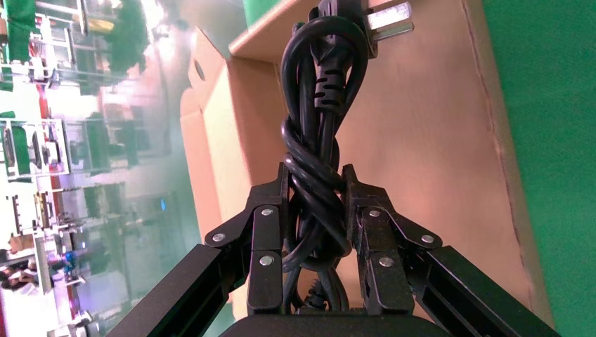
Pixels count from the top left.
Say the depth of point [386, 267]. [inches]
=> 3.7
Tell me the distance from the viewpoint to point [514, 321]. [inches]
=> 3.0
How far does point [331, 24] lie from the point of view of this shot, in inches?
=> 5.2
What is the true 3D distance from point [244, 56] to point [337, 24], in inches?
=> 4.7
